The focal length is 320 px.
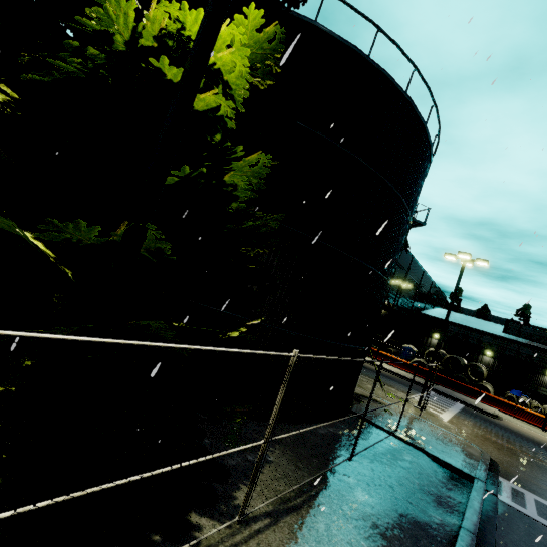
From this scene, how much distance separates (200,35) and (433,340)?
47.8 metres

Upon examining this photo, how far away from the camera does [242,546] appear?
5.14 meters

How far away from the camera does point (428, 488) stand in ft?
33.1

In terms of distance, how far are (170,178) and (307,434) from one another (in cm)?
931

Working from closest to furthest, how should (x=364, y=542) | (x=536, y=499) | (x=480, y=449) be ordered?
(x=364, y=542) → (x=536, y=499) → (x=480, y=449)

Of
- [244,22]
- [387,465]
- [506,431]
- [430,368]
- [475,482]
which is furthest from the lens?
[506,431]

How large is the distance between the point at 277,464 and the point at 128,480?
531cm

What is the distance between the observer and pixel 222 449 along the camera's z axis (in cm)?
776

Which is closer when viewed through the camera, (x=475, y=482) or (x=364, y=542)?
(x=364, y=542)

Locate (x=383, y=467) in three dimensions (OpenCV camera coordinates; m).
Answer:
(3.39, 5.98, 9.99)

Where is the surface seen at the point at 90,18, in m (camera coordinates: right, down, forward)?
(-3.20, -4.45, 5.54)

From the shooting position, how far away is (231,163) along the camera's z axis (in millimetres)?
5085

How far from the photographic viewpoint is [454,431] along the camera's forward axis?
59.2 ft

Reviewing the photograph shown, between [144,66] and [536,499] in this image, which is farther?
[536,499]

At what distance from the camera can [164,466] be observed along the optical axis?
638 cm

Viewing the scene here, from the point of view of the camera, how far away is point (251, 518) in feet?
19.1

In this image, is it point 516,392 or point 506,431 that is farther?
point 516,392

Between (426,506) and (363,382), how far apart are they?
1358 centimetres

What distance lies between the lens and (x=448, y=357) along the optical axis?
3740cm

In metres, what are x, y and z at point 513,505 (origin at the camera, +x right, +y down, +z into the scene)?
(8.00, 7.74, 10.91)

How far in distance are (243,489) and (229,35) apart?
8.10 m

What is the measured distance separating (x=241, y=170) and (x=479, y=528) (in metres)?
10.7

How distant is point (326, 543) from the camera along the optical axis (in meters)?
5.88
